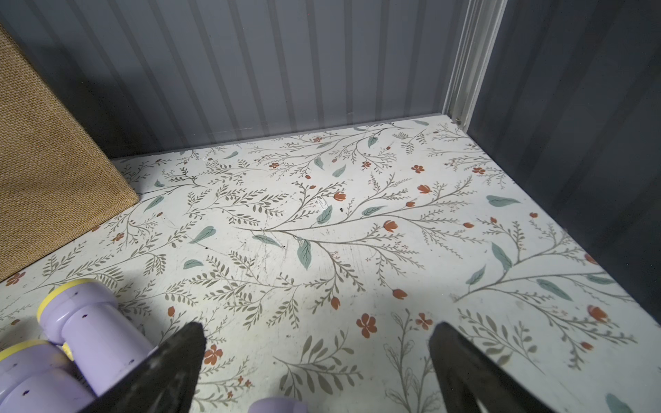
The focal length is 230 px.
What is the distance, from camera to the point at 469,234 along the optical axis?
24.9 cm

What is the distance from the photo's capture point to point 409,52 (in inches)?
15.21

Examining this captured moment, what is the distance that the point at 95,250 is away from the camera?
0.886ft

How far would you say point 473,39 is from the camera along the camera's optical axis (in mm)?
376

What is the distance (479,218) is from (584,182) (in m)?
0.118

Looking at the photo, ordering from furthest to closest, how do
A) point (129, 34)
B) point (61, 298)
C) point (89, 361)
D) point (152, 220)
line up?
point (129, 34), point (152, 220), point (61, 298), point (89, 361)

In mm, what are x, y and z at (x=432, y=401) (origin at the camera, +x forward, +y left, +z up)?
(160, -67, -121)

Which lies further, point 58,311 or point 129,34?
point 129,34

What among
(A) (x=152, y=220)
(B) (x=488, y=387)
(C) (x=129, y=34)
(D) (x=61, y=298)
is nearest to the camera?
(B) (x=488, y=387)

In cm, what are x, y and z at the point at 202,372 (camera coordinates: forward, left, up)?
(17.7, 9.9, -12.0)

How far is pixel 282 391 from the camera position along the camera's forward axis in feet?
0.548

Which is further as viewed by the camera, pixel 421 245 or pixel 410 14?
pixel 410 14

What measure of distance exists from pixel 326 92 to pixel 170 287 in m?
0.362

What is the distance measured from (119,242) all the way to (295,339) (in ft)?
0.839

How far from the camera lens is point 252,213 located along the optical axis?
294 mm

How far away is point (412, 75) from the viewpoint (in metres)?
0.411

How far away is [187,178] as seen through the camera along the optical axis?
14.04 inches

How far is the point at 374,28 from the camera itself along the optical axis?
1.180 ft

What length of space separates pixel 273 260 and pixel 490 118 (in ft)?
1.280

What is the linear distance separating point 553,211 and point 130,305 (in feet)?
1.573

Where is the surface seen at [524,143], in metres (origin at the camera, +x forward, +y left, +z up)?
(0.328, -0.264, 0.080)

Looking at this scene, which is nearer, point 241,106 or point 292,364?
point 292,364

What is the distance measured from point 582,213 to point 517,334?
0.589ft
